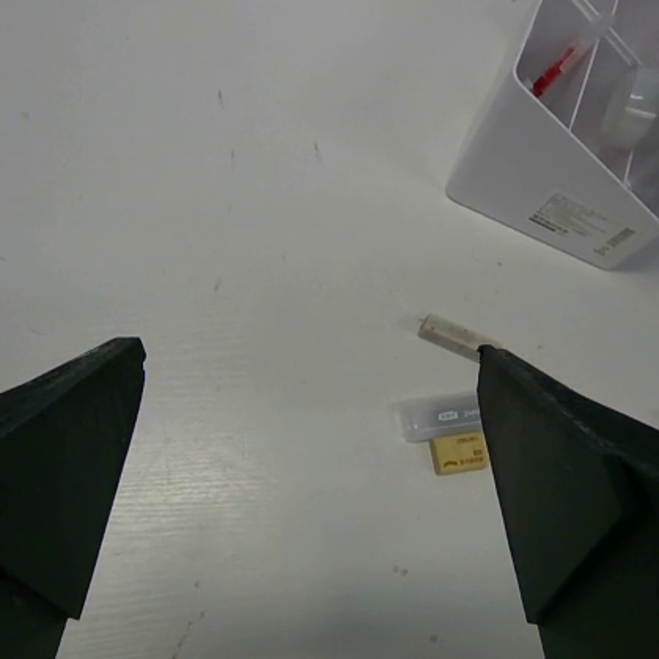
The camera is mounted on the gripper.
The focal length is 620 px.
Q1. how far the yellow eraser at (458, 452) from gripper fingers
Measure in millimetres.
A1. 265 millimetres

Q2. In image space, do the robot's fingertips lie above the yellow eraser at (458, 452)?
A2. yes

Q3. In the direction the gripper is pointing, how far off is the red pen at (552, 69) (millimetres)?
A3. 302 millimetres

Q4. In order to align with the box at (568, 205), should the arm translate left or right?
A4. right

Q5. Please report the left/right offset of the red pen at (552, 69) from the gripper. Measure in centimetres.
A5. right 15.5 centimetres

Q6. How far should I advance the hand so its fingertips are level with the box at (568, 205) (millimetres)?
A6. 231 millimetres

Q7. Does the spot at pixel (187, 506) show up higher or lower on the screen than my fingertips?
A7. lower

